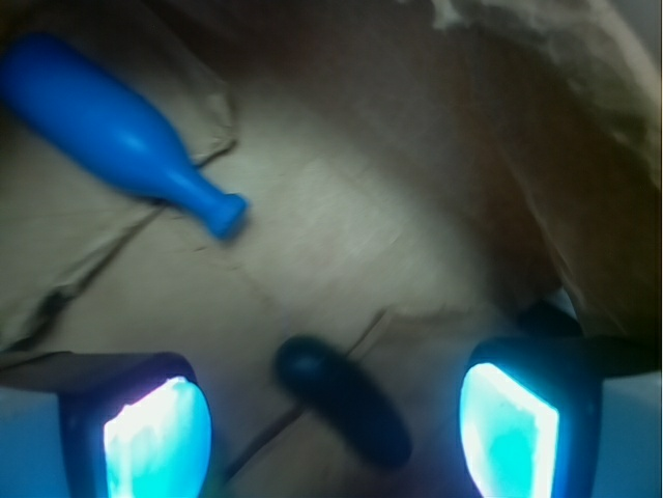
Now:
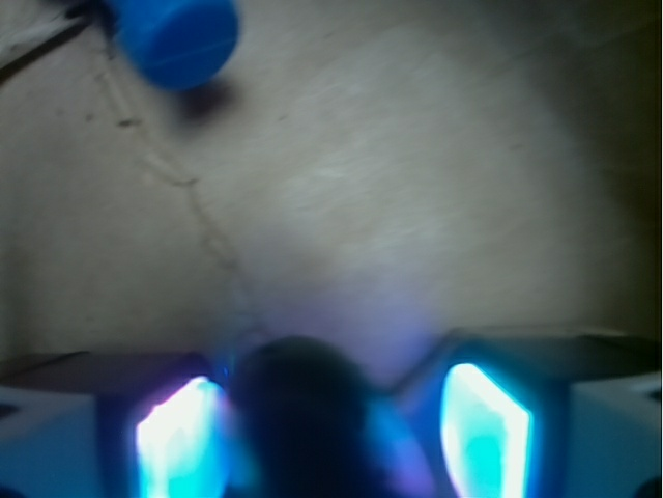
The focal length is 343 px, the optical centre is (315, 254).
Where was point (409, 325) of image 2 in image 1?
[361, 299]
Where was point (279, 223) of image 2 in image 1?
[285, 272]
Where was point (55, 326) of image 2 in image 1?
[196, 354]
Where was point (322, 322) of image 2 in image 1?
[320, 310]
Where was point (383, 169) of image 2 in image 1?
[325, 231]
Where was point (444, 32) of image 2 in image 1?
[334, 156]
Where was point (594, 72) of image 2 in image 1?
[409, 155]
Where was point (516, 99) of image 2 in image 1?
[377, 178]
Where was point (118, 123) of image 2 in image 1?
[194, 250]
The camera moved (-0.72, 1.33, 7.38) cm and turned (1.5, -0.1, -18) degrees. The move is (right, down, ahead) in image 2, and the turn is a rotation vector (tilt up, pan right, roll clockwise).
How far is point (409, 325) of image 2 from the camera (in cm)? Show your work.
Match in image 1: (361, 299)
Lens distortion: small
Without the rotation = (361, 299) rotated by (-1.5, 0.1, 18) degrees = (344, 320)
Disparity in x = 344 − 409 = -65 px
Pixels from centre = 344 − 315 = 29 px
Depth = (focal length × move right − pixels from centre × move ahead) ÷ disparity = (343 × (-0.72) − 29 × 7.38) ÷ (-65) = (-246.96 − 214.02) ÷ (-65) = -460.98 ÷ (-65) = 7.1 cm
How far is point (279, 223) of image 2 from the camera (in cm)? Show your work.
Match in image 1: (285, 272)
Lens distortion: small
Without the rotation = (285, 272) rotated by (-1.5, 0.1, 18) degrees = (280, 271)
Disparity in y = 271 − 223 = 48 px
Pixels from centre = 271 − 254 = 17 px
Depth = (focal length × move down − pixels from centre × move ahead) ÷ disparity = (343 × 1.33 − 17 × 7.38) ÷ 48 = (456.19 − 125.46) ÷ 48 = 330.73 ÷ 48 = 6.9 cm
